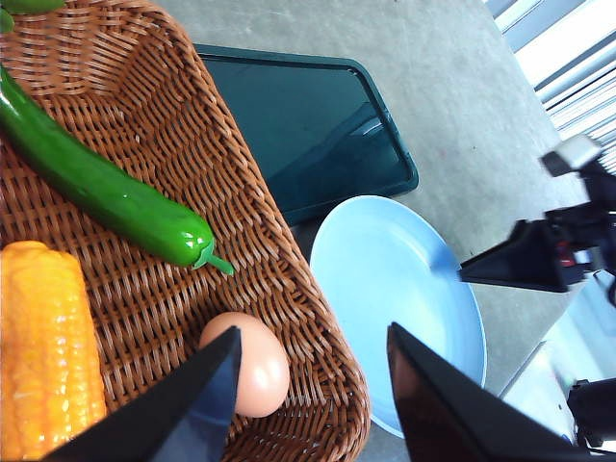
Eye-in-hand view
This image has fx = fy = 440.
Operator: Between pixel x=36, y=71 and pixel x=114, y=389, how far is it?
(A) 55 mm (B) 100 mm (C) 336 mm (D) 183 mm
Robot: D
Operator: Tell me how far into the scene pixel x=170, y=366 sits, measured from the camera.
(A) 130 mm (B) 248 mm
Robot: B
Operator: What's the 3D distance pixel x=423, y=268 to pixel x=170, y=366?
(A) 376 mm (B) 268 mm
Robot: B
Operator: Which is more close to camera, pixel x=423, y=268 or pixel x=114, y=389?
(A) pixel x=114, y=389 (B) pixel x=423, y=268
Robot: A
